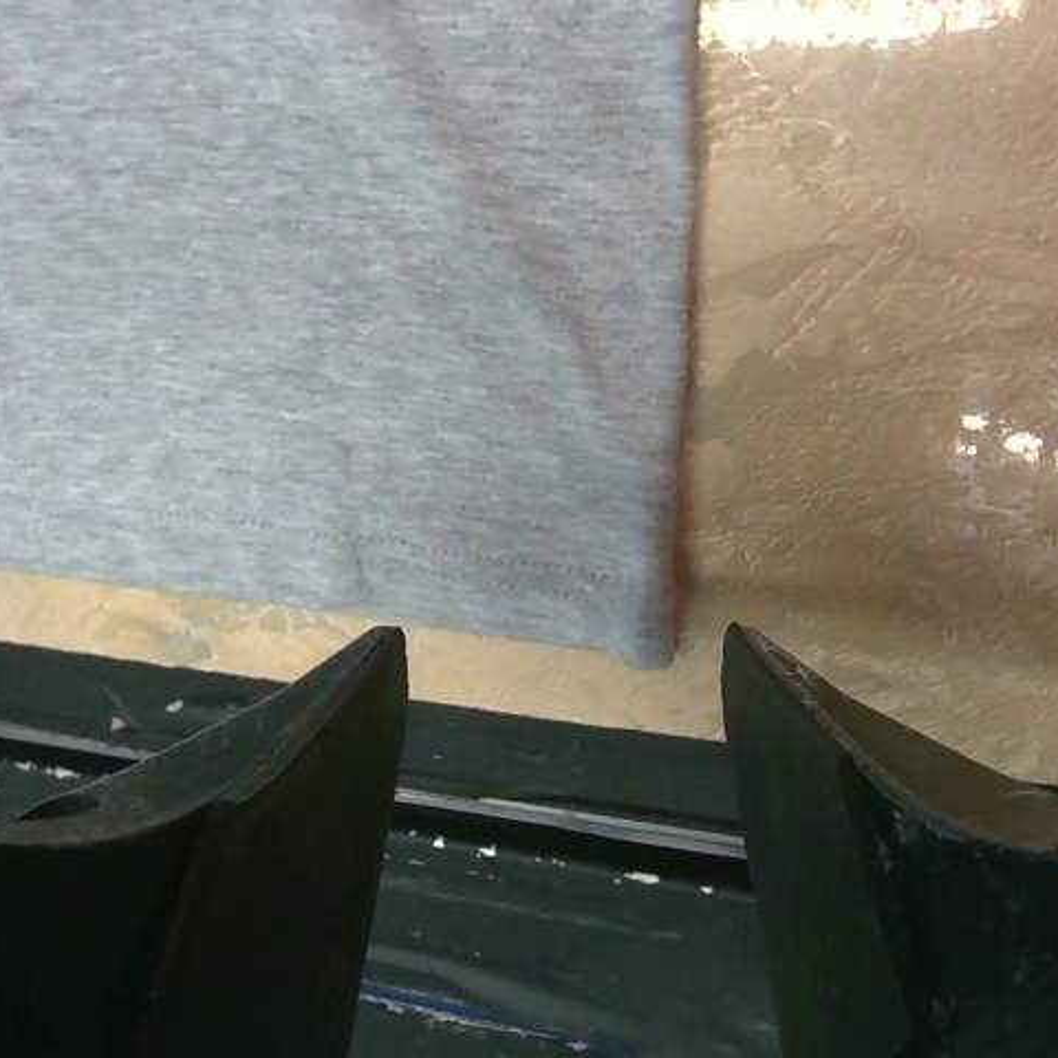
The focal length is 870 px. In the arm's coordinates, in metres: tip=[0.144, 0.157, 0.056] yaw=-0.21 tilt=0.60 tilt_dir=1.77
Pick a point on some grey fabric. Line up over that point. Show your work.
Grey fabric: pixel (252, 298)
Going straight down, the gripper lands at: (622, 555)
Offset right in the picture ~ -0.084 m
Offset up in the picture ~ 0.055 m
Picture right, in the arm's axes = (cos(yaw), sin(yaw)) = (cos(-0.21), sin(-0.21)) = (0.978, -0.208)
Picture up, in the arm's axes = (-sin(yaw), cos(yaw)) = (0.208, 0.978)
Move = offset right * picture right + offset up * picture up = -0.084 * (0.978, -0.208) + 0.055 * (0.208, 0.978) = (-0.071, 0.071) m
Target = tip + move = (0.144, 0.157) + (-0.071, 0.071) = (0.073, 0.228) m
Distance to move = sqrt((-0.071)**2 + 0.071**2) = 0.100 m
Already lined up (within 0.02 m)? 0.100 >= 0.02, so no
